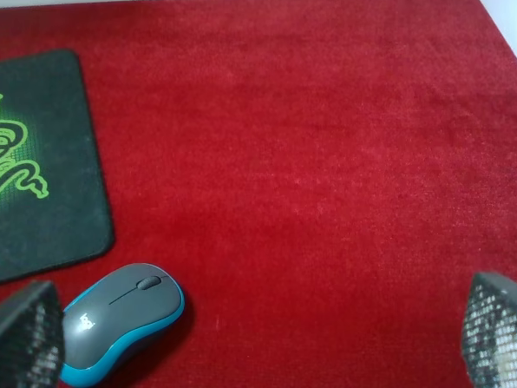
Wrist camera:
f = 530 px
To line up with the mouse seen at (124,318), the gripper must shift left.
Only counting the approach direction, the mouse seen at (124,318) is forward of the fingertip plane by 7.4 in.
